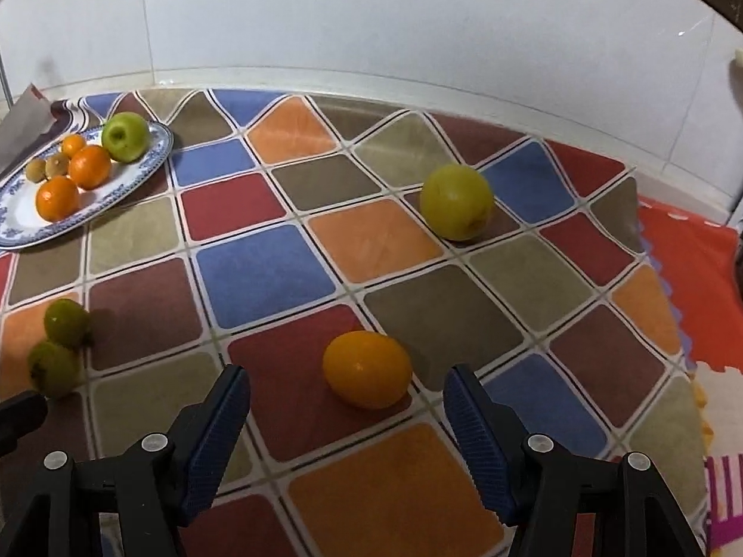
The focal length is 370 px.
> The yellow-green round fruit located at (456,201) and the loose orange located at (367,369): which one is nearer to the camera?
The loose orange
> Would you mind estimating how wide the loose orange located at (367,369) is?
3.9 cm
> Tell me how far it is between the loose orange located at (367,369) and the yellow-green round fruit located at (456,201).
12.2 cm
